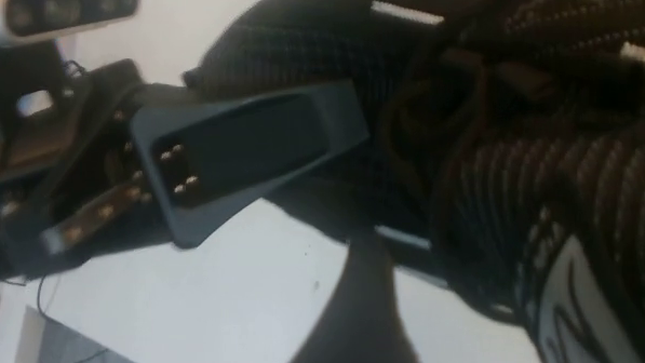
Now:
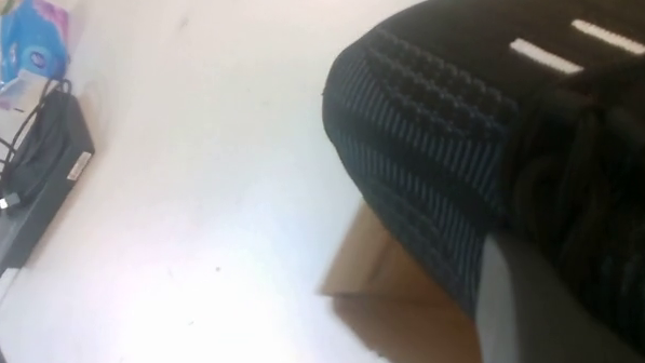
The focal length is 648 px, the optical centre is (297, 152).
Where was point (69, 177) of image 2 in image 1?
hidden
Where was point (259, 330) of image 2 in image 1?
hidden
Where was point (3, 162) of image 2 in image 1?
hidden
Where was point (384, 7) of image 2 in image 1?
out of view
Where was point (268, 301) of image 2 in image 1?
hidden
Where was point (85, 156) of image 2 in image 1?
hidden
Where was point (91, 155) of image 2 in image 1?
hidden
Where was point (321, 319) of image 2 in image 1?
hidden
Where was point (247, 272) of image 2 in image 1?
hidden
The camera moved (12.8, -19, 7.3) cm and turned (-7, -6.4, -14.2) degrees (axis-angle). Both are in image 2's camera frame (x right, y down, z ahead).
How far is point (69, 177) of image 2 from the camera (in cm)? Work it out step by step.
Match in image 1: hidden, so can't triangulate
Depth by eye ≈ 78.6 cm
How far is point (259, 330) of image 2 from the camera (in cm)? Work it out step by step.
Match in image 1: hidden, so can't triangulate
Depth by eye ≈ 49.4 cm
